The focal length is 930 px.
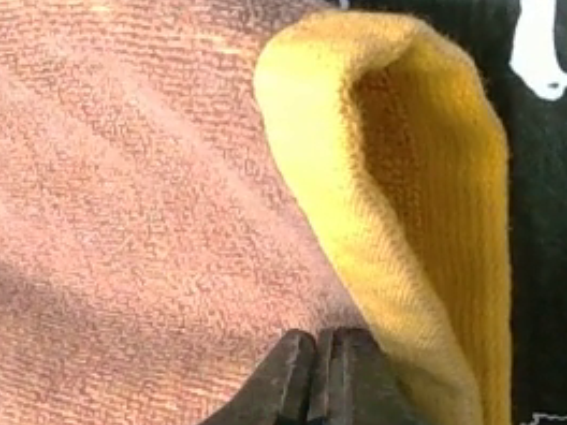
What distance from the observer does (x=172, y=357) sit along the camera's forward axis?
182 millimetres

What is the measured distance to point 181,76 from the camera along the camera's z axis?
148 mm

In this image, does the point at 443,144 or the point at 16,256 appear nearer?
the point at 443,144

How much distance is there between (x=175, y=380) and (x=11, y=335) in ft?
0.162

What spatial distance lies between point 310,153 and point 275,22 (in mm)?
21

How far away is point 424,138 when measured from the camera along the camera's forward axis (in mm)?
127

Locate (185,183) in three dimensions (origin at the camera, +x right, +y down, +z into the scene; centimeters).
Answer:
(-1.6, -0.5, 16.4)

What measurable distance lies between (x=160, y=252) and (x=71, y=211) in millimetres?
25

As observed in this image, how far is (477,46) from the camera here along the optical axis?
4.92 inches

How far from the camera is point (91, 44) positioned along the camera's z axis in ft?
0.529

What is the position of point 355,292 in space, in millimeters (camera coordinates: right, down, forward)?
(10, 11, 130)

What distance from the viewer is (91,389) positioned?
0.195 m

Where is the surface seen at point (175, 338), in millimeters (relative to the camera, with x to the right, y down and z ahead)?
(-20, 24, 182)

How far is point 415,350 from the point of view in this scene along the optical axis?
0.127 m

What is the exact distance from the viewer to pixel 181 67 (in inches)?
5.77

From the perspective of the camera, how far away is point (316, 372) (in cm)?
13.5

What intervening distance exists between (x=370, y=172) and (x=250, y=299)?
51mm

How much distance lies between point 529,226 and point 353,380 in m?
0.035

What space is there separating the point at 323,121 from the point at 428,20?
23 millimetres
